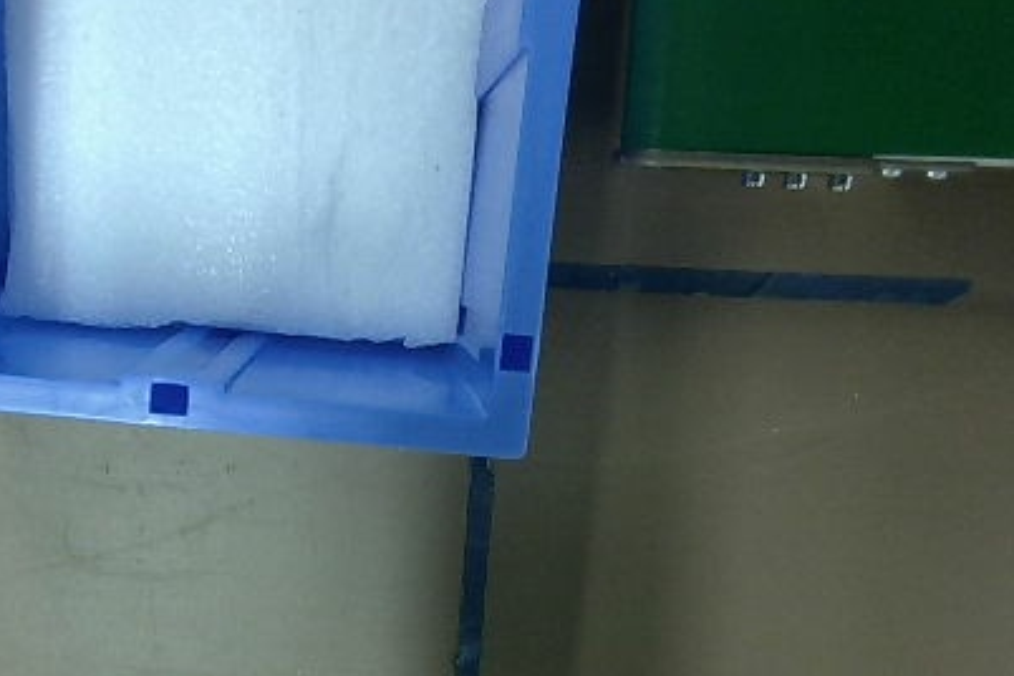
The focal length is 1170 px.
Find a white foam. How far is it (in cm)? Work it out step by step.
Location: (245, 26)
Endpoints: (8, 70), (473, 98)
Apparent size = √((473 − 8)² + (98 − 70)²) = 466 px
Actual size ≈ 16.2 cm
Distance = focal length × actual size / apparent size = 1170 × 16.2 / 466 = 40.7 cm
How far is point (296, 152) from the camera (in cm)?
41.1
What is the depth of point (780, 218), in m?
0.447
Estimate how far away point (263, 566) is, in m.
0.474
